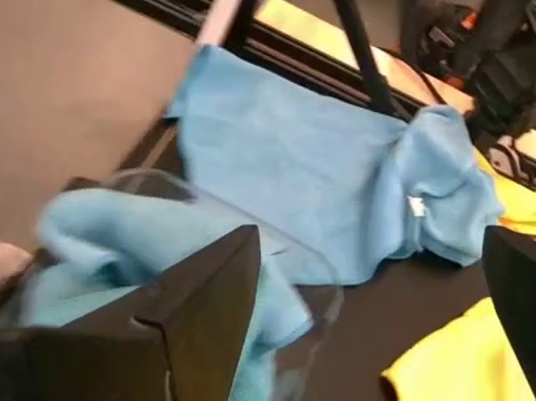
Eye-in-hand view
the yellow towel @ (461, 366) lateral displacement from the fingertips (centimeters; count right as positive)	+10.6
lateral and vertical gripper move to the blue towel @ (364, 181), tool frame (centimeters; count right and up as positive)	[+2.6, -12.8]
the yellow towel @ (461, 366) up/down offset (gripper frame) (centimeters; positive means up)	-24.6
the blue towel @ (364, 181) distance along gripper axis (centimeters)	35.5
